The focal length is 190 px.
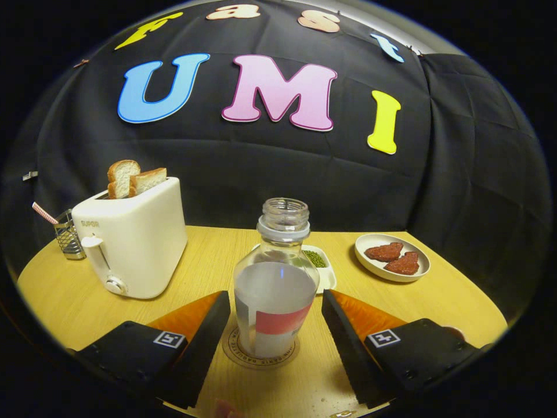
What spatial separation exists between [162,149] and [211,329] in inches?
22.96

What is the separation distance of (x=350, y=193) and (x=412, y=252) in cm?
34.0

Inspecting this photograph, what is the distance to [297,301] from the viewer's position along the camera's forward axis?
10.6 centimetres

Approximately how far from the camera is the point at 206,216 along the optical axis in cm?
58.7

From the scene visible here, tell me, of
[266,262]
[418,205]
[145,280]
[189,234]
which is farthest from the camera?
[418,205]

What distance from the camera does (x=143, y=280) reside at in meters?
0.23

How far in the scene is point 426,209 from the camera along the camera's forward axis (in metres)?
0.72

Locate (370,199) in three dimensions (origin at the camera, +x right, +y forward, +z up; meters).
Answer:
(0.361, 0.686, 0.046)

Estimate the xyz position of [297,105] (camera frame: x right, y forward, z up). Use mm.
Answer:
(61, 515, 376)

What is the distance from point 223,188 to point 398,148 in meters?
0.70

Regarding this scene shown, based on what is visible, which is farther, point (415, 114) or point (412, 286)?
point (415, 114)

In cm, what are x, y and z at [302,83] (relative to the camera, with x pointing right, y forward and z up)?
(7.7, 48.5, 47.0)

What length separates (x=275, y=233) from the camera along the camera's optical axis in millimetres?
106

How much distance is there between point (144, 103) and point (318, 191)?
0.70 meters

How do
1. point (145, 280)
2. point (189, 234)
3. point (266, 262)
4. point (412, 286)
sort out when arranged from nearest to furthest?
1. point (266, 262)
2. point (145, 280)
3. point (412, 286)
4. point (189, 234)

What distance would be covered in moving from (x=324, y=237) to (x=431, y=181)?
666mm

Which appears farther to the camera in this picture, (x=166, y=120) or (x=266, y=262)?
(x=166, y=120)

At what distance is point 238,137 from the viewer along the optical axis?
52.0cm

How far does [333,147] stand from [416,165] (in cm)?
45.5

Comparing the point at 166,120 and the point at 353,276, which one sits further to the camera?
the point at 166,120

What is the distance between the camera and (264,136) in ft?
1.75

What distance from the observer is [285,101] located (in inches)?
19.80

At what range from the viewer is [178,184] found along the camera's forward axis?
383mm
